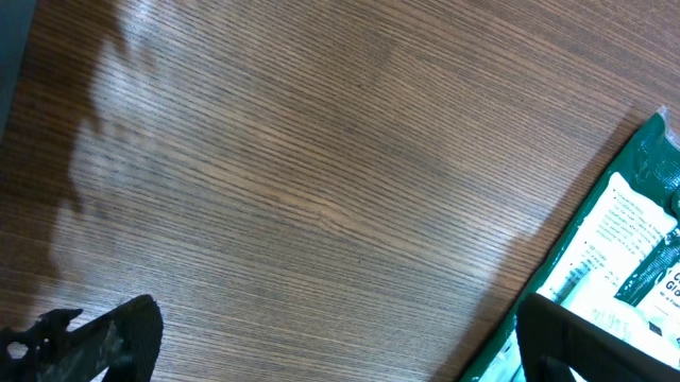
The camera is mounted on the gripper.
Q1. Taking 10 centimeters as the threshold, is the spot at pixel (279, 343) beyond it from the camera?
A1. Yes.

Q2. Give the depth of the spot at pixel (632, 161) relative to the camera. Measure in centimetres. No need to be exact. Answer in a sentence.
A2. The spot at pixel (632, 161) is at a depth of 20 centimeters.

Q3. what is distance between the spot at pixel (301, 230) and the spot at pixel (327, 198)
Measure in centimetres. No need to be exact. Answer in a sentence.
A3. The distance separating the spot at pixel (301, 230) and the spot at pixel (327, 198) is roughly 2 centimeters.

